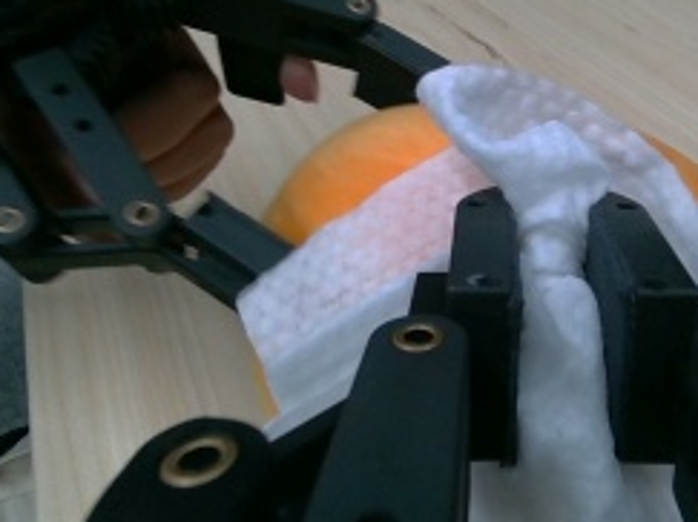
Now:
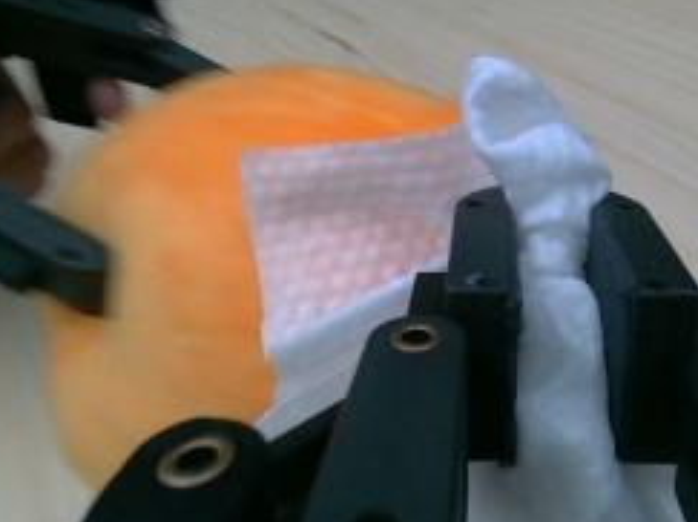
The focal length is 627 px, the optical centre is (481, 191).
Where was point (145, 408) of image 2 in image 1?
hidden
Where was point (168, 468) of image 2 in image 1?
on the gripper
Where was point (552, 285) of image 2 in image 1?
moved
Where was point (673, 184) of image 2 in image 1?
out of view
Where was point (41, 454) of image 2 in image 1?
hidden
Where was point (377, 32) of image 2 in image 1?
[521, 39]
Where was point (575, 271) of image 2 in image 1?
moved
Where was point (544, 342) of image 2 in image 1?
moved
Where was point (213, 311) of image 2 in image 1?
hidden
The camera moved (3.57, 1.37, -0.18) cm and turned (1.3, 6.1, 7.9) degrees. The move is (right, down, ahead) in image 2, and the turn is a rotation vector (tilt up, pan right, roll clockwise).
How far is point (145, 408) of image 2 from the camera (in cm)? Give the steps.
In image 1: hidden, so can't triangulate
Depth by eye ~ 10.5 cm
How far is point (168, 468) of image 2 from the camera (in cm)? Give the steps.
In image 1: it moves with the camera, so can't triangulate
Depth by eye ~ 5.3 cm
